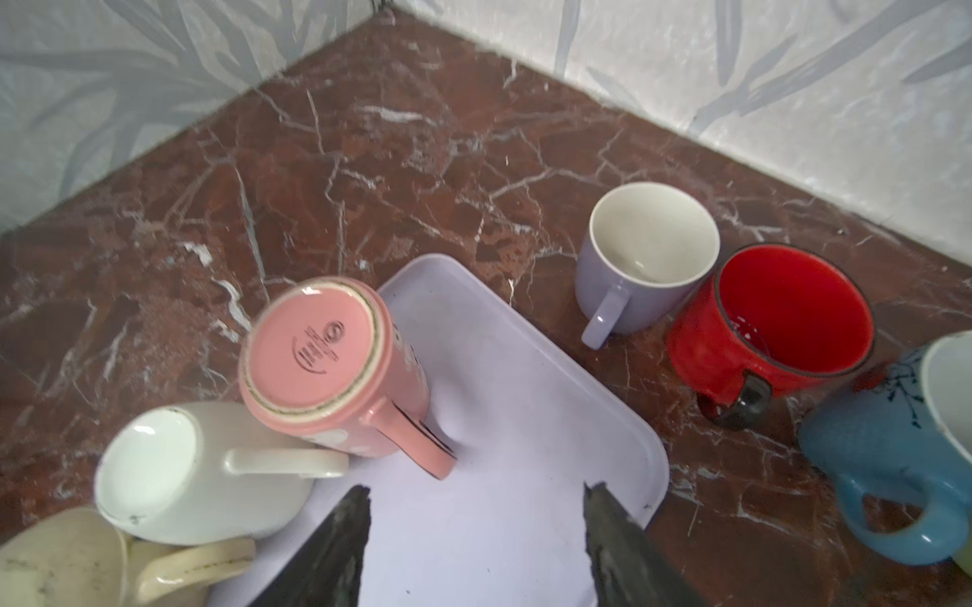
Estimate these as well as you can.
### If the pink ghost-print mug at pixel (332,376) must leave the photo by the nearest side, which way does it travel, left or right? Return JSON.
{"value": "left"}

### Once the image is turned upside down by a half-turn rotation, is the lavender mug at pixel (649,251) on the left or right of the white mug at pixel (200,477)? Return JSON.
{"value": "left"}

### Reading the image from its right edge, does the white mug at pixel (200,477) come later than the red mug at pixel (774,327)? Return JSON.
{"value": "yes"}

### If one sentence says the lavender mug at pixel (649,251) is not left of centre and another says the lavender mug at pixel (649,251) is not right of centre, which sentence is correct, the first or the second? Return JSON.
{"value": "the first"}

### Which sits closer to the frame's left border: the pink ghost-print mug at pixel (332,376) or the red mug at pixel (774,327)? Return JSON.
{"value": "the pink ghost-print mug"}

